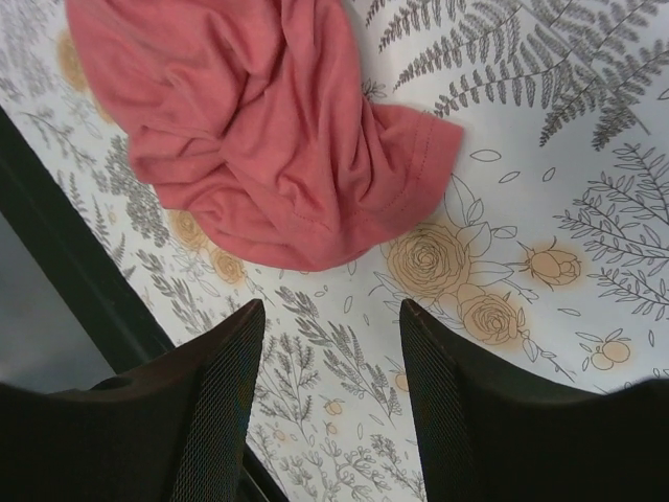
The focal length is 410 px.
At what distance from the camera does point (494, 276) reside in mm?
189

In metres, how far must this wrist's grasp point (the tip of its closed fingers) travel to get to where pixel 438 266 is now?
0.076

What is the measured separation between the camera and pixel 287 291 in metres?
0.259

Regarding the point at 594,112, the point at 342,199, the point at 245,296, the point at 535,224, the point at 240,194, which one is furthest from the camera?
the point at 245,296

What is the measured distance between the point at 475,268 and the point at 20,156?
41.6cm

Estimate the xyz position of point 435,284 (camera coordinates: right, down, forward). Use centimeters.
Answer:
(5.0, 1.5, 20.6)

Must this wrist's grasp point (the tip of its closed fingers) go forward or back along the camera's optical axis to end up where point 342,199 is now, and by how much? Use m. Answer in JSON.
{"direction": "forward", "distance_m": 0.046}

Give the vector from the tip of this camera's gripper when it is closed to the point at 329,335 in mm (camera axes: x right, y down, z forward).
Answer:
(-2, 30, 104)

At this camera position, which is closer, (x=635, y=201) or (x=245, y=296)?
(x=635, y=201)

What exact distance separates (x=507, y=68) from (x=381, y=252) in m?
0.101

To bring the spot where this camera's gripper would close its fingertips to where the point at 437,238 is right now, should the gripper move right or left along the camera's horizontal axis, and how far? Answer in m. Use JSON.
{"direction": "right", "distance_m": 0.051}

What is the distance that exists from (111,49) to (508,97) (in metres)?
0.208

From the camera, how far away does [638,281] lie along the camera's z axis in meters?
0.161

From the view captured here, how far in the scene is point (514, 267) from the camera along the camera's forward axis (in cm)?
18.3

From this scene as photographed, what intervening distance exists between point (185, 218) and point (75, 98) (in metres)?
0.132

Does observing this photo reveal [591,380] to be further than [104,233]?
No

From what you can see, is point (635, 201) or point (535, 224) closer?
point (635, 201)

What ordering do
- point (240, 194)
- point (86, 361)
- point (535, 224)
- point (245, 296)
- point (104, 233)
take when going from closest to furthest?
point (535, 224) < point (240, 194) < point (245, 296) < point (104, 233) < point (86, 361)

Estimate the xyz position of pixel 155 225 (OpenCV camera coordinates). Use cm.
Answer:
(-13.5, -2.3, 30.7)

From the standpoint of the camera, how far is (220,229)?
0.810 feet

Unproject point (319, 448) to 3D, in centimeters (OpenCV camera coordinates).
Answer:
(-1.1, 13.8, 29.4)

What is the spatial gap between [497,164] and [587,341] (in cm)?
8.7

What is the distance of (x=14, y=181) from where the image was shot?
400 millimetres

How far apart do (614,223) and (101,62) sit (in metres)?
0.268

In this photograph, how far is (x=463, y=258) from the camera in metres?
0.194

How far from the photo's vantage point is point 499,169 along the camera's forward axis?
0.174 m

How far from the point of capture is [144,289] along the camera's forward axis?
1.125ft
